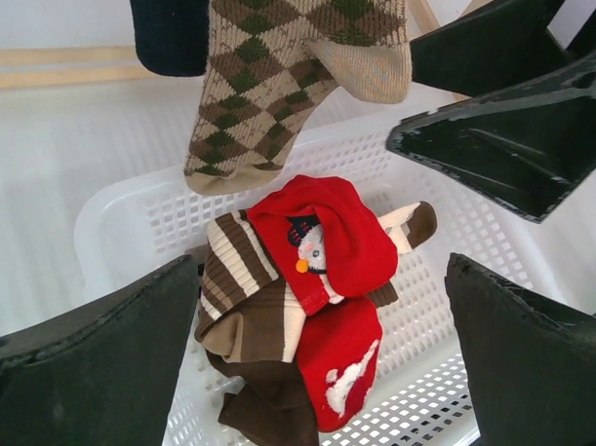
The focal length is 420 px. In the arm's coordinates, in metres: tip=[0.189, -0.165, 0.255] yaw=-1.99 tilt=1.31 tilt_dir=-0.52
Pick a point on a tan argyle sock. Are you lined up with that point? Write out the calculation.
Tan argyle sock: at (307, 36)
Where the gripper would land, going straight down: (237, 334)
Error right in the image ≈ -0.010 m (measured in the arm's xy plane; from this camera angle, the point appears right of the landing spot)
Error up in the image ≈ 0.090 m
Image right, in the arm's axes = (cos(yaw), sin(yaw)) = (cos(-1.99), sin(-1.99)) = (-0.407, -0.913)
Image up, in the arm's axes = (-sin(yaw), cos(yaw)) = (0.913, -0.407)
Move = error right × image right + error up × image up = -0.010 × (-0.407, -0.913) + 0.090 × (0.913, -0.407) = (0.086, -0.027) m
Target = tip + move = (0.189, -0.165) + (0.086, -0.027) = (0.275, -0.192) m
Distance to move = √(0.086² + (-0.027)²) = 0.090 m
Lined up (within 0.02 m)? 0.090 ≥ 0.02, so no
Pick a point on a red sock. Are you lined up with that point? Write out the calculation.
Red sock: at (337, 353)
Where the gripper would land, going straight down: (237, 334)
Error right in the image ≈ 0.078 m
Error up in the image ≈ -0.013 m
Image right, in the arm's axes = (cos(yaw), sin(yaw)) = (cos(-1.99), sin(-1.99)) = (-0.407, -0.913)
Image up, in the arm's axes = (-sin(yaw), cos(yaw)) = (0.913, -0.407)
Move = error right × image right + error up × image up = 0.078 × (-0.407, -0.913) + (-0.013) × (0.913, -0.407) = (-0.044, -0.066) m
Target = tip + move = (0.189, -0.165) + (-0.044, -0.066) = (0.145, -0.231) m
Distance to move = √((-0.044)² + (-0.066)²) = 0.079 m
Lined up (within 0.02 m)? 0.079 ≥ 0.02, so no
